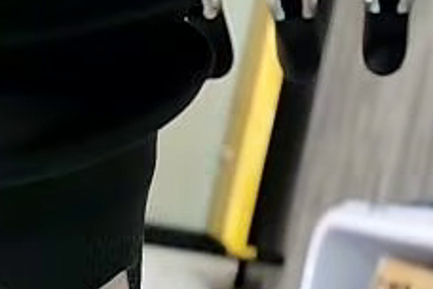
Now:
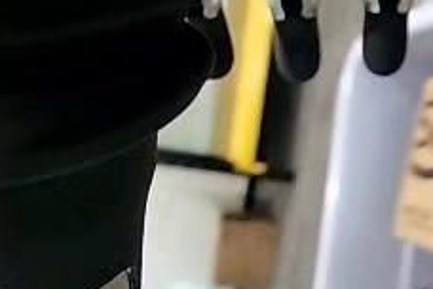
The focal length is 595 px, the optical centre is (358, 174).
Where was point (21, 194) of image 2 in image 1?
on the gripper
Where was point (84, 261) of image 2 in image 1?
on the gripper
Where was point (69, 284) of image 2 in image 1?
on the gripper
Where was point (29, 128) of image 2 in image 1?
on the gripper
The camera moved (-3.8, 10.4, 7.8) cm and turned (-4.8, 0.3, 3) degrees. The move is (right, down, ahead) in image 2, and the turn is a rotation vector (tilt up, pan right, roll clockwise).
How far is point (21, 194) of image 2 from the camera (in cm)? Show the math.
Match in image 1: it moves with the camera, so can't triangulate
Depth ≈ 6.1 cm
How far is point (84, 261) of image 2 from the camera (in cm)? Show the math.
Match in image 1: it moves with the camera, so can't triangulate
Depth ≈ 7.0 cm
